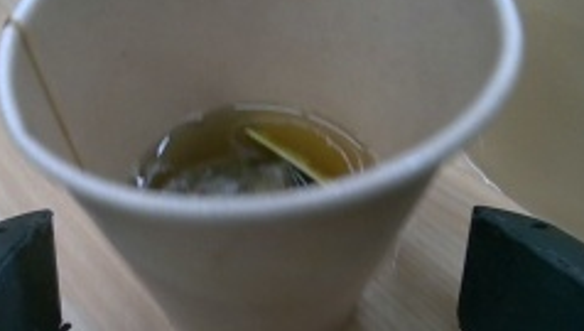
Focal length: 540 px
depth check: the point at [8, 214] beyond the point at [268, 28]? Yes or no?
Yes.

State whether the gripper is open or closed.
Open

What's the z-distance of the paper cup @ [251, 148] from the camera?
129 mm.

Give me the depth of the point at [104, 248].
145 mm.

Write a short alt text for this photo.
Paper cup of tea between gripper fingers

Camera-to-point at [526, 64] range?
141 mm.

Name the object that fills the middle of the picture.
It is a paper cup with some liquid in the bottom.

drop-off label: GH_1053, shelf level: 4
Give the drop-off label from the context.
The drop-off label is GH_1053.

